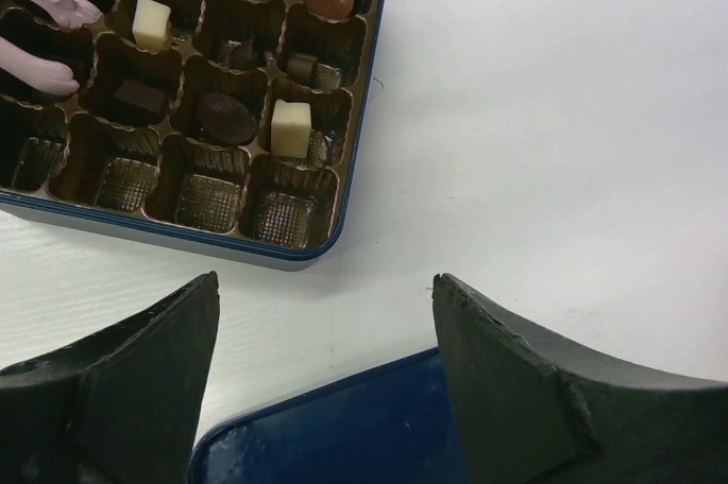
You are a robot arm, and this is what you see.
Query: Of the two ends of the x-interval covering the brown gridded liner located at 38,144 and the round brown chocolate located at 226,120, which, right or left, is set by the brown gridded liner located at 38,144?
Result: left
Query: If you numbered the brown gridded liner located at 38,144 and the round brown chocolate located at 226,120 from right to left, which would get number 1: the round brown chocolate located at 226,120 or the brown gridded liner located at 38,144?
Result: the round brown chocolate
